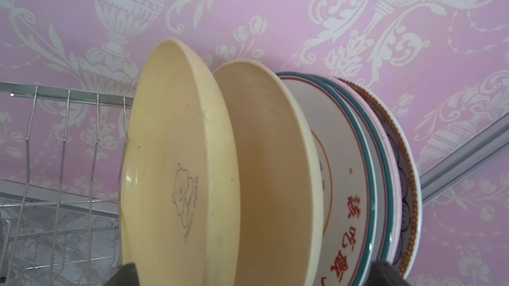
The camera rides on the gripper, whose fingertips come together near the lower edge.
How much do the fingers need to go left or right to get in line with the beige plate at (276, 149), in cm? 1.6 centimetres to the right.
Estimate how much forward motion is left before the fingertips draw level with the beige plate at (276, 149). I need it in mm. 77 millimetres.
